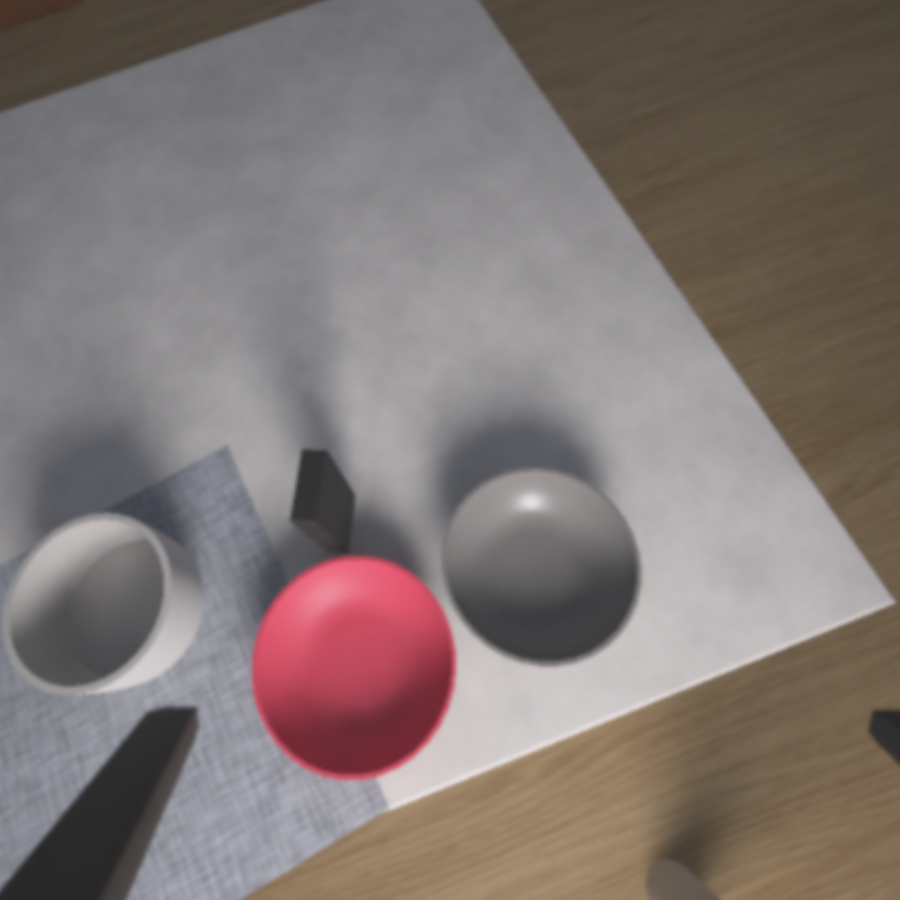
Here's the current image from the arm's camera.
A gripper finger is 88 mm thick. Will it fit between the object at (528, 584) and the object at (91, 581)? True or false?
True.
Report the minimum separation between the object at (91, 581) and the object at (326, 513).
98 mm.
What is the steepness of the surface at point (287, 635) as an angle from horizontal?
41°.
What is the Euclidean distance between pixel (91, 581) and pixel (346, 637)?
214 mm.
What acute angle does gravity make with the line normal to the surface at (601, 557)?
40°.
